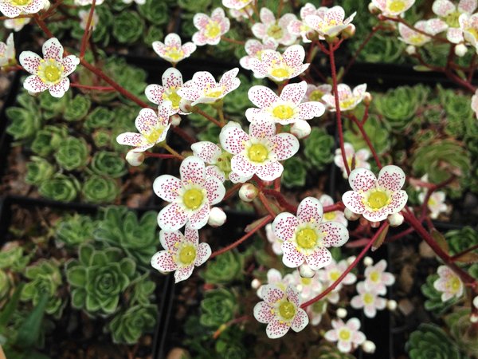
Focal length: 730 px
A string stretched from the five-petaled flower at 257,149 to the green succulent rosette at 99,278 would measure 86 mm.
The scene depth at the red flower stem at 337,107 is 168 mm.
Of the five-petaled flower at 257,149 and the green succulent rosette at 99,278, the more distant from the viewpoint is the green succulent rosette.
From the viewpoint of this photo, the point at 425,76 is 275 mm away.
